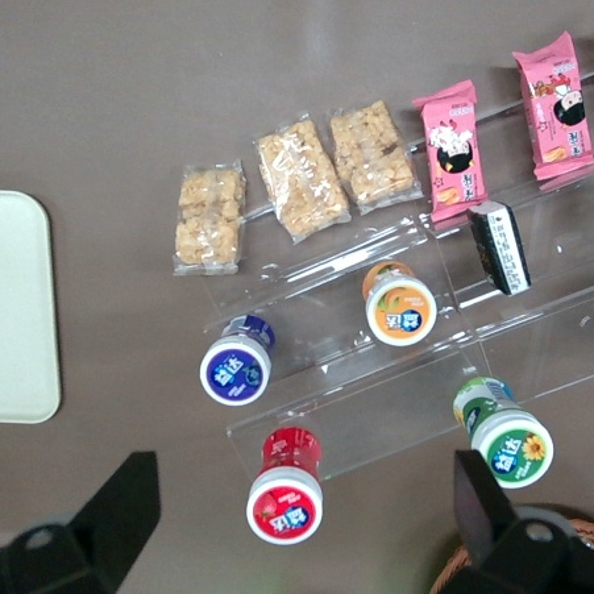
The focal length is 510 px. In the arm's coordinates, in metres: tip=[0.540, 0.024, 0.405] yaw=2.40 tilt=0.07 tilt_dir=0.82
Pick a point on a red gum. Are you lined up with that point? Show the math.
Red gum: at (287, 485)
Spot straight below the gripper: (335, 256)
Offset right in the picture ≈ -0.033 m
Offset up in the picture ≈ -0.129 m
Picture right, in the arm's axes = (cos(yaw), sin(yaw)) = (cos(2.40), sin(2.40)) = (-0.737, 0.675)
Picture up, in the arm's axes = (-sin(yaw), cos(yaw)) = (-0.675, -0.737)
Move = offset right × picture right + offset up × picture up = -0.033 × (-0.737, 0.675) + (-0.129) × (-0.675, -0.737) = (0.111, 0.073) m
Goal = tip + move = (0.540, 0.024) + (0.111, 0.073) = (0.651, 0.097) m
Length of the move = √(0.111² + 0.073²) = 0.133 m
Lined up (within 0.02 m)? 0.133 ≥ 0.02, so no
